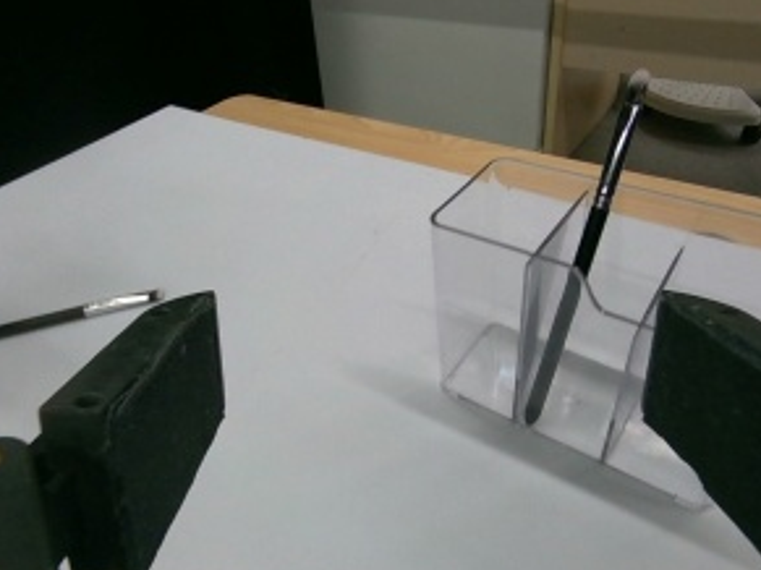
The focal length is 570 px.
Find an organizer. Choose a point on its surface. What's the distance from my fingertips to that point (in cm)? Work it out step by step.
Where the fingertips would meet: at (427, 320), depth ≈ 11.2 cm
Organizer: at (683, 244), depth ≈ 22.7 cm
Ahead = object depth − fingertip depth = 22.7 − 11.2 = 11.5 cm
Right of the fingertips ≈ 11.2 cm
Down from the fingertips ≈ -2.4 cm
Total distance = √(ahead² + right² + down²) = √(11.5² + 11.2² + (-2.4)²) = 16.2 cm
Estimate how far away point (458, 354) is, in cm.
26.0
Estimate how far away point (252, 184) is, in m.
0.473
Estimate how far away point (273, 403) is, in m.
0.290
